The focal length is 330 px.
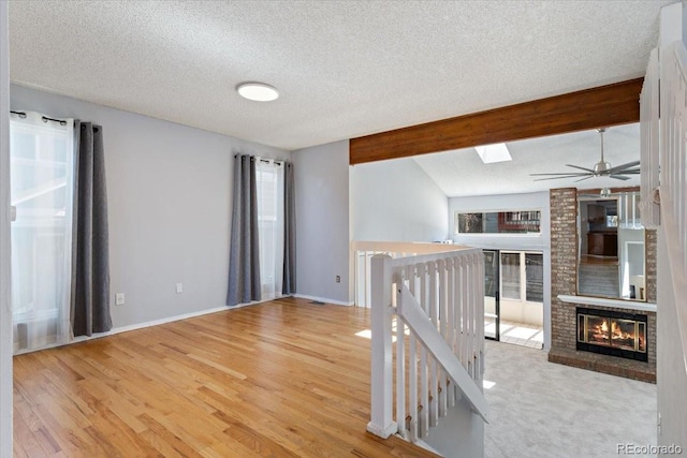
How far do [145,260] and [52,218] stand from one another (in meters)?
0.93

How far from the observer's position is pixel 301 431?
71.6 inches

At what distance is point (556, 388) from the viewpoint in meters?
4.66

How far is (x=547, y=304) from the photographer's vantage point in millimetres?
6672

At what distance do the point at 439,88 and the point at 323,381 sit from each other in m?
2.71

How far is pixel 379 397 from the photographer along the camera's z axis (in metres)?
1.79

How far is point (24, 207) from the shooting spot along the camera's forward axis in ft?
9.41

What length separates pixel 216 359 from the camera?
2768mm

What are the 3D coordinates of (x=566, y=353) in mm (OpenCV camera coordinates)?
(3863, 2159, 5801)

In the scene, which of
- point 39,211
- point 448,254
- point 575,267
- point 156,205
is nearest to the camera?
point 448,254

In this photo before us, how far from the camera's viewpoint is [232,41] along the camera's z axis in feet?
7.66

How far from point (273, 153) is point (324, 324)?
279cm

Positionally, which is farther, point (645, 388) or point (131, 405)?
point (645, 388)

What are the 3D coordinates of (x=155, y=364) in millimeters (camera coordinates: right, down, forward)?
(-1498, 1076, 2660)

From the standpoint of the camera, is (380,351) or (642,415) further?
(642,415)

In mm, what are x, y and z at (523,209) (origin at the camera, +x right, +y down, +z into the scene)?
(4565, -491, 8492)

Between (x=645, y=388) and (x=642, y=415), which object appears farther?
(x=645, y=388)

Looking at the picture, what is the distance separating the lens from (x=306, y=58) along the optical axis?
8.41ft

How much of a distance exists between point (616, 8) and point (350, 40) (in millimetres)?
1622

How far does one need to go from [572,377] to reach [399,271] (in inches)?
195

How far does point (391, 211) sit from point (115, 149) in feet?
14.4

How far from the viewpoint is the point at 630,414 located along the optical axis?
3963 millimetres

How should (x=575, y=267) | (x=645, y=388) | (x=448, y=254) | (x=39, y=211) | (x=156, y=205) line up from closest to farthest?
(x=448, y=254) < (x=39, y=211) < (x=156, y=205) < (x=645, y=388) < (x=575, y=267)
